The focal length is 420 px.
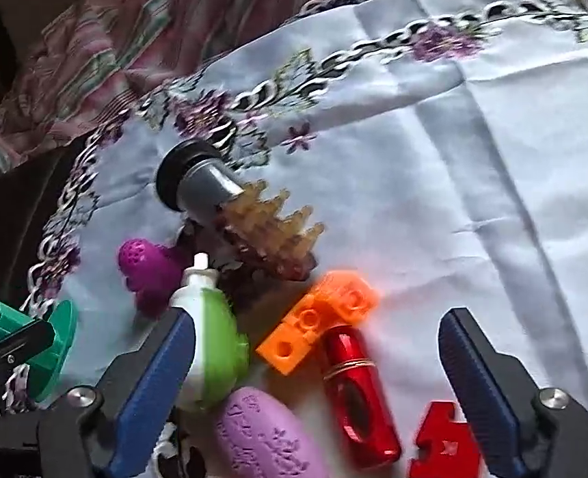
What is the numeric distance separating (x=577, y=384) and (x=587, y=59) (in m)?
0.24

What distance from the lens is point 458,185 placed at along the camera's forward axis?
242 millimetres

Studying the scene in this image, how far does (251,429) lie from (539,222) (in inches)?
7.30

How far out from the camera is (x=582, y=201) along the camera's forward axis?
0.20 m

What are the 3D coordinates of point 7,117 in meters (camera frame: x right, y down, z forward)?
(-0.682, -0.266, 0.795)

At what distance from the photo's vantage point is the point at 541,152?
22.7cm

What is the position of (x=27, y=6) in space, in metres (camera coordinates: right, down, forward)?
(-0.735, -0.599, 0.834)

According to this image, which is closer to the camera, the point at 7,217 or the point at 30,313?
the point at 30,313

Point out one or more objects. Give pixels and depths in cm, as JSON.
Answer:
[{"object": "embroidered white tablecloth", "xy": [565, 200], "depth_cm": 20.5}]

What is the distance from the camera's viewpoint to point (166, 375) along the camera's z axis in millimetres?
99

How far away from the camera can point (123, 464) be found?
0.07 meters

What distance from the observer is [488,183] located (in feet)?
0.76

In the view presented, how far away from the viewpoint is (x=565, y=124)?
228 millimetres

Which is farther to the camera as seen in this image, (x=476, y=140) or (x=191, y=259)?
(x=191, y=259)

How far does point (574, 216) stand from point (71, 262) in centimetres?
39.2

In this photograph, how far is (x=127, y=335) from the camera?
277 millimetres

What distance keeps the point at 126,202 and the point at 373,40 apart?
0.27 meters

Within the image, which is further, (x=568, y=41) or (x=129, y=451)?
(x=568, y=41)
